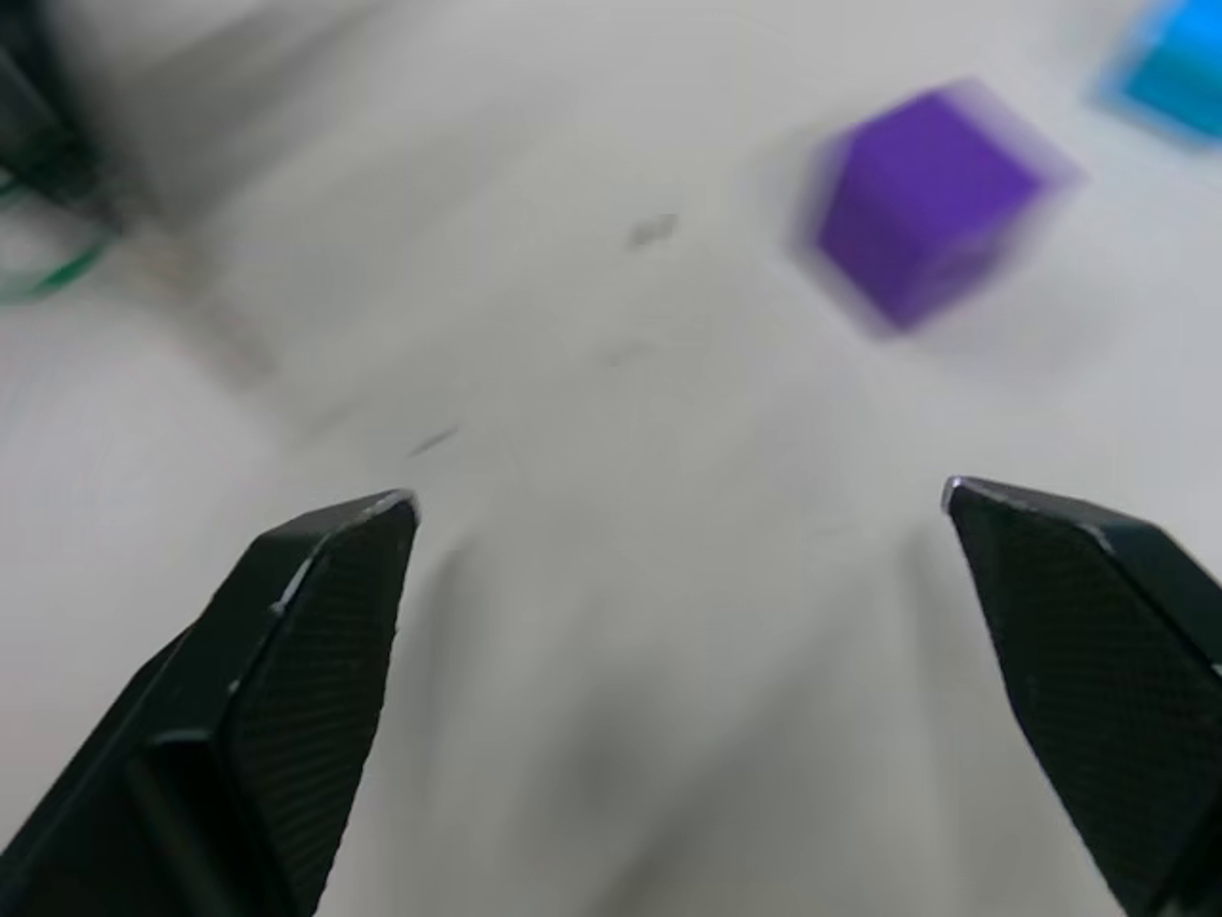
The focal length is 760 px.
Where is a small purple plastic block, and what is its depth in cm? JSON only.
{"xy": [936, 186], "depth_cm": 12.7}
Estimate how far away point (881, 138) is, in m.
0.131
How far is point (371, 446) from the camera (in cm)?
13.7
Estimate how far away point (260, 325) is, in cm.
14.9
